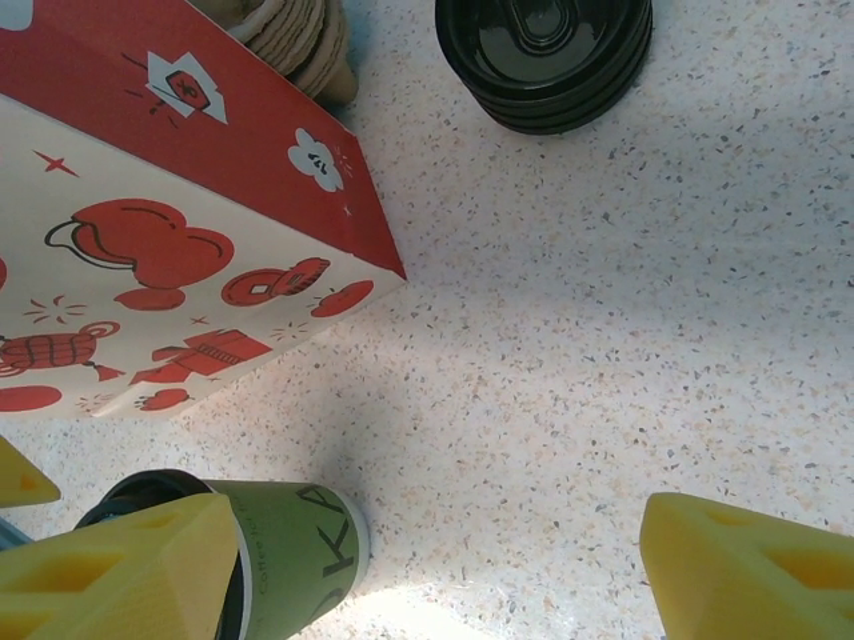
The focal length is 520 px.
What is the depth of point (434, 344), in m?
0.279
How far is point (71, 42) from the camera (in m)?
0.156
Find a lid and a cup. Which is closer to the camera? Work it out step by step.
Lid: at (521, 50), depth ≈ 24.0 cm
Cup: at (300, 563), depth ≈ 21.4 cm
Comparison: 21.4 < 24.0
Closer to the camera: cup
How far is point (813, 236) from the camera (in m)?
0.208
